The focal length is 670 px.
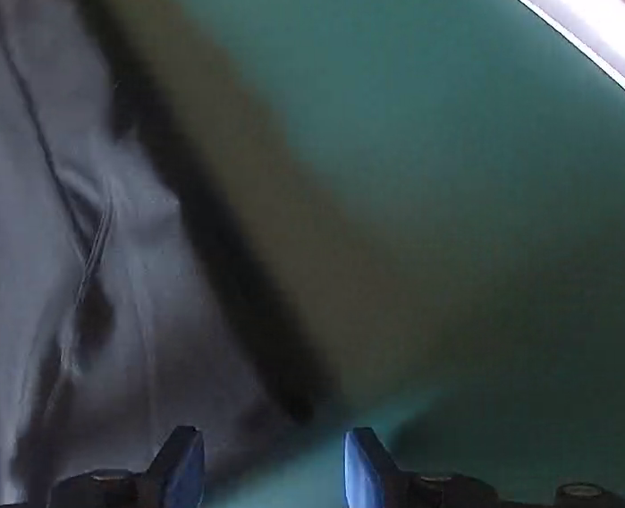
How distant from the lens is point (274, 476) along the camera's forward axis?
0.532ft

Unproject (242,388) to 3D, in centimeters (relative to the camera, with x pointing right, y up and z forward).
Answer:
(-1.7, -3.2, 15.7)

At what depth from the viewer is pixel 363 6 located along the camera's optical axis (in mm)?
168

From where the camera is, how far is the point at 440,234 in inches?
6.06

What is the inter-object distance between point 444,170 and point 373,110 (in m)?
0.02

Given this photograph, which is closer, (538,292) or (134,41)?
(538,292)

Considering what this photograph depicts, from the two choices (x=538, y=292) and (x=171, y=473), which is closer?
(x=171, y=473)

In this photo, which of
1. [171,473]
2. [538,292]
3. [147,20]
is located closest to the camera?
[171,473]

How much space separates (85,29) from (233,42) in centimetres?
4.6

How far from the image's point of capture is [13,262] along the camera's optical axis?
184 millimetres

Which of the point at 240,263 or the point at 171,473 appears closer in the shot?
the point at 171,473

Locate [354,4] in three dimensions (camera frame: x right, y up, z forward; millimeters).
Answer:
(12, 67, 169)

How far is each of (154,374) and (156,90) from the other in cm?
8.3

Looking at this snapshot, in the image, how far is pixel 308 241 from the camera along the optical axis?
0.17 m

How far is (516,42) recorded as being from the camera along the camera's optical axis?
0.495ft

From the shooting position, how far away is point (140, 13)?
19.7 centimetres

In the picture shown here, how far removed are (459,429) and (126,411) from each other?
81 millimetres

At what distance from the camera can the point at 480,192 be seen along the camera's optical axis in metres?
0.15

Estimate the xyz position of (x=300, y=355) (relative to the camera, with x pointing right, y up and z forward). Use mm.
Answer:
(-3, -25, 164)

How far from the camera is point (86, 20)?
0.19 m

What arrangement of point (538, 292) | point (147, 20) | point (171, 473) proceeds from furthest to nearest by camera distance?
point (147, 20) → point (538, 292) → point (171, 473)
